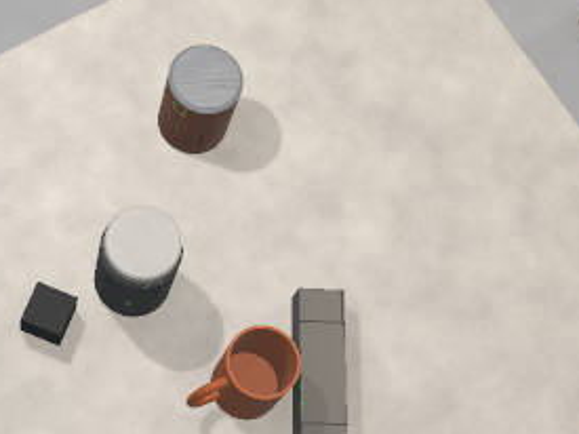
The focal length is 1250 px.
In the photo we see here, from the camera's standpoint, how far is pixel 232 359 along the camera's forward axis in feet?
4.076

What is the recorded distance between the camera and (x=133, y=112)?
51.80 inches

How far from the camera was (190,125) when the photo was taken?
48.97 inches

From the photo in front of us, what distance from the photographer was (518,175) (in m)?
1.381

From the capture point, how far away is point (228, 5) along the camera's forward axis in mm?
1382

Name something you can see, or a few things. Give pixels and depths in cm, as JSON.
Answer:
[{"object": "cube", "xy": [49, 312], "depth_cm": 118.2}, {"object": "mug", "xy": [255, 369], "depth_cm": 124.3}, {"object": "box", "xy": [321, 395], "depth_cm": 121.3}]

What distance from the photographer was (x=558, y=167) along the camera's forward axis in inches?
54.88

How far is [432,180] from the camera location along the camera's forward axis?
1358 mm
